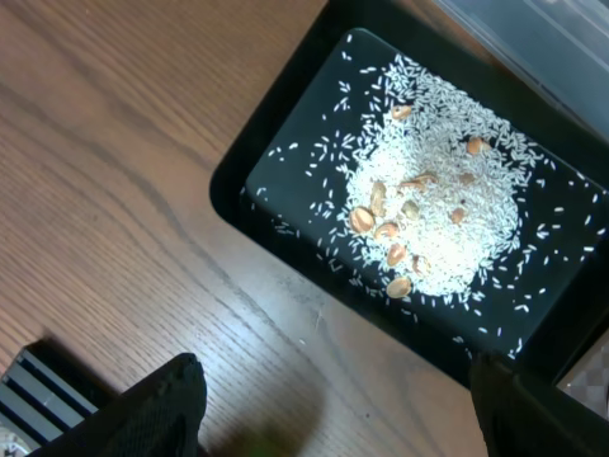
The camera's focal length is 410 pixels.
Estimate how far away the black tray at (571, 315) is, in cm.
29.4
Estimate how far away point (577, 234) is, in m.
0.31
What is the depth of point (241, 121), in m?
0.32
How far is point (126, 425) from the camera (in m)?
0.07
